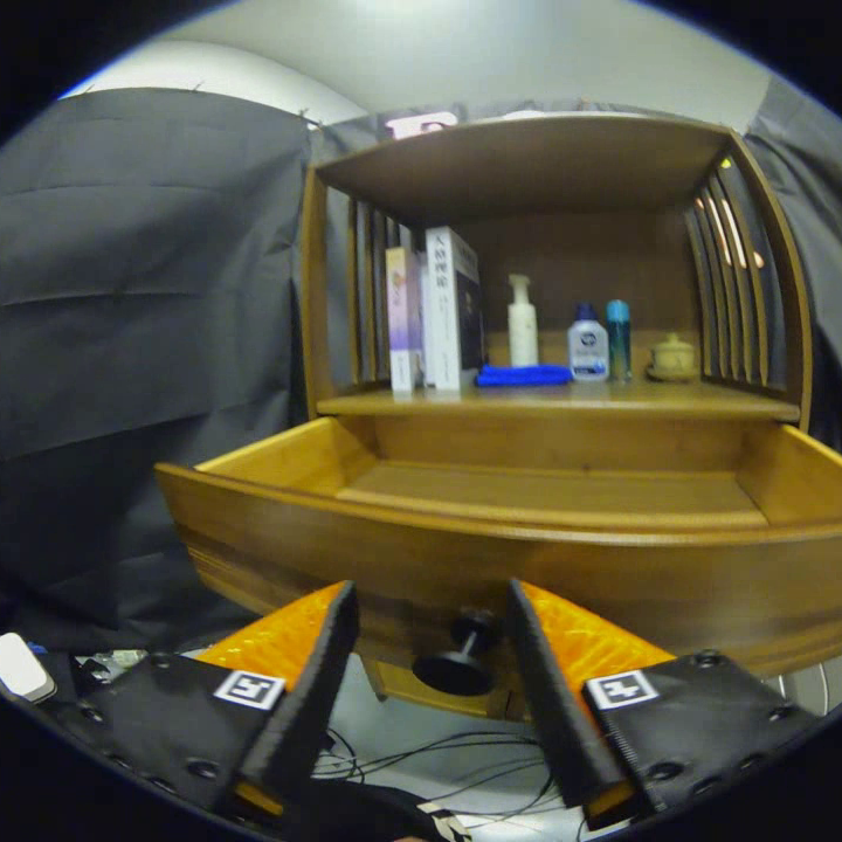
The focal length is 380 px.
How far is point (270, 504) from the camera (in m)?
0.185
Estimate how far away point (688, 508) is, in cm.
33.0
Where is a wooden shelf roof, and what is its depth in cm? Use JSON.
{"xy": [526, 157], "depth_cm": 38.8}
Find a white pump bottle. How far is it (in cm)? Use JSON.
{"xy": [524, 323], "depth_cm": 57.5}
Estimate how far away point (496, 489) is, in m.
0.432
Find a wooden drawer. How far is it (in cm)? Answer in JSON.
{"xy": [547, 550], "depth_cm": 13.5}
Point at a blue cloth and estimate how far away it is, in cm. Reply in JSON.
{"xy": [524, 375], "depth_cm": 53.3}
